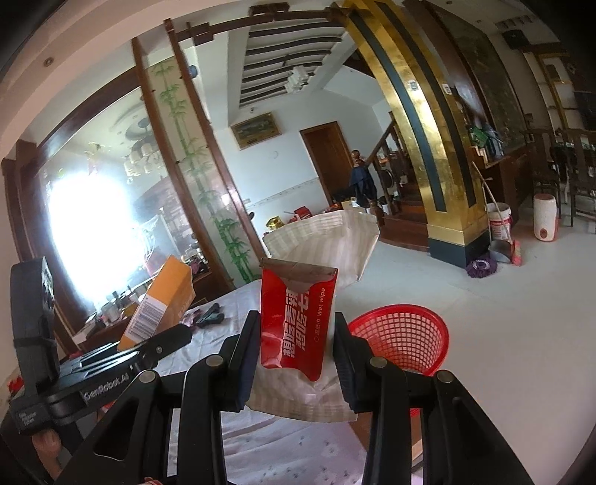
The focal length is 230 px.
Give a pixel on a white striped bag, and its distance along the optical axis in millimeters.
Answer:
(328, 243), 117 millimeters

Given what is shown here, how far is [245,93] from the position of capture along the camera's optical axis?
3.157 metres

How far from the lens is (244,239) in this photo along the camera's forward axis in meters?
1.294

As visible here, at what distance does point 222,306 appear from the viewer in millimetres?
858

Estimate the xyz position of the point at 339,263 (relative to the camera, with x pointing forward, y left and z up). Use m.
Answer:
(0.116, -0.023, -0.003)

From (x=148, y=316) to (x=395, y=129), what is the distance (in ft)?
11.776

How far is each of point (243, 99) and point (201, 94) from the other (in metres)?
1.324

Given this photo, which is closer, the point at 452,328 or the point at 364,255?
the point at 364,255

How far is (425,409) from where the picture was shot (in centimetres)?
6.3

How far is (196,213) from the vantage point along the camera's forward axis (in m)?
1.109

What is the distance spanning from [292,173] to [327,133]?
128.5cm

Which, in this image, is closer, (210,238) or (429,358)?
(429,358)

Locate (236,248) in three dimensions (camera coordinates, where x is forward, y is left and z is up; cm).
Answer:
(129.2, 33.0, 5.1)

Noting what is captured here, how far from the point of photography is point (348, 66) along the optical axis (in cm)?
320.3

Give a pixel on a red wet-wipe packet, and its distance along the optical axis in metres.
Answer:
[295,320], 0.106 metres

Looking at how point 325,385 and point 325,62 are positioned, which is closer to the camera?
point 325,385

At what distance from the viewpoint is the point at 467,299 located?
1.243m

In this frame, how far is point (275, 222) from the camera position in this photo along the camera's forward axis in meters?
4.397

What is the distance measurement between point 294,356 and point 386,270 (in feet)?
7.310
